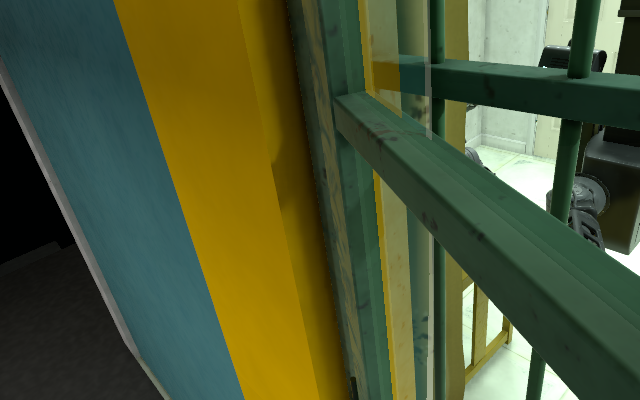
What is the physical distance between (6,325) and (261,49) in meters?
3.00

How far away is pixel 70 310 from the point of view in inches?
106.81

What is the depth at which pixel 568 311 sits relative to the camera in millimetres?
127

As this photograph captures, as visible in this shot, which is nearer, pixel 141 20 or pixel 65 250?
pixel 141 20

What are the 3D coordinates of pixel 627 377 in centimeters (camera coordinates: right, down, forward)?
(7.3, 4.2, 10.9)

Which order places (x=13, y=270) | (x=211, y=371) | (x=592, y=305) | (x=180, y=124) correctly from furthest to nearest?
(x=13, y=270), (x=211, y=371), (x=180, y=124), (x=592, y=305)

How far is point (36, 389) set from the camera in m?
2.22

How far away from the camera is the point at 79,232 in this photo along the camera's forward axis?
1925 millimetres

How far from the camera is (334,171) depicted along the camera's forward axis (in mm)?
379

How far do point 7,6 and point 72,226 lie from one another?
1.01 metres

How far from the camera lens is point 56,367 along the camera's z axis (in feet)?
7.63

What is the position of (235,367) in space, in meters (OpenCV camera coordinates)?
(-0.170, 0.337, 0.923)

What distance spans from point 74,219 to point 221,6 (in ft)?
5.82

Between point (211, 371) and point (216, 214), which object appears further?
point (211, 371)

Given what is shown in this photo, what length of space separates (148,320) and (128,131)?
3.204 feet

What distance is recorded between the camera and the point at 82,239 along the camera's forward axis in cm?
194.2

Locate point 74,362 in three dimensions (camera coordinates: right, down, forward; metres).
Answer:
(-1.253, 0.829, 2.340)

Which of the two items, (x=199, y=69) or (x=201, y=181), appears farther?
(x=201, y=181)

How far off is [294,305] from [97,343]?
2.29m

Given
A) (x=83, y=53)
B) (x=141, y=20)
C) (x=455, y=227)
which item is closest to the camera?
(x=455, y=227)

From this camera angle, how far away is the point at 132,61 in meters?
0.63

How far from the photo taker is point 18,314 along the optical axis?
2747 millimetres

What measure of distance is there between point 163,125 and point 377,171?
0.47m
